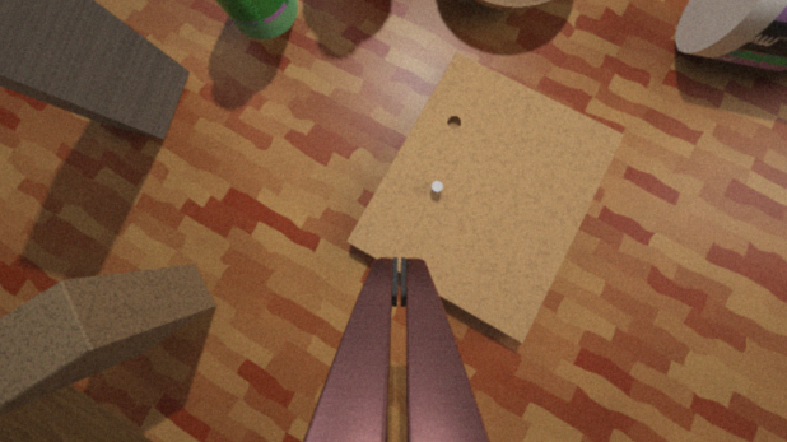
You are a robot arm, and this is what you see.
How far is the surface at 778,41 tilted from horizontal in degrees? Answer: 74
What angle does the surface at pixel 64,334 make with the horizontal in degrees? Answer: 0
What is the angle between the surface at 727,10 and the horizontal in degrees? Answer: 90
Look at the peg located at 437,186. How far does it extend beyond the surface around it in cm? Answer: 0.8
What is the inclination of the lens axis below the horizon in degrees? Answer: 85
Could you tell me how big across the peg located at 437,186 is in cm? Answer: 0.7
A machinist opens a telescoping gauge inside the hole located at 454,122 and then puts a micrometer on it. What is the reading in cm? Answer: 1.0
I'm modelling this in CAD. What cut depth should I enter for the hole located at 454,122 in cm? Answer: 0.5
